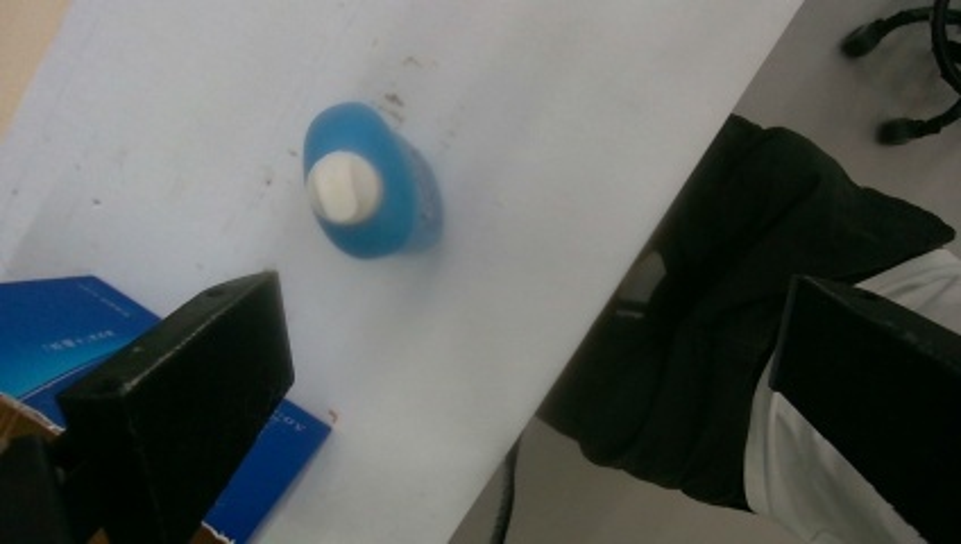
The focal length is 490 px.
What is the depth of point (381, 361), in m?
0.42
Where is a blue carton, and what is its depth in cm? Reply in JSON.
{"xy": [71, 320], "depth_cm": 35.1}
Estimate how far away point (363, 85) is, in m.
0.40
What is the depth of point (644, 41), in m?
0.40
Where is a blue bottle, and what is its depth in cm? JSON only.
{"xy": [368, 177], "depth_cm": 22.2}
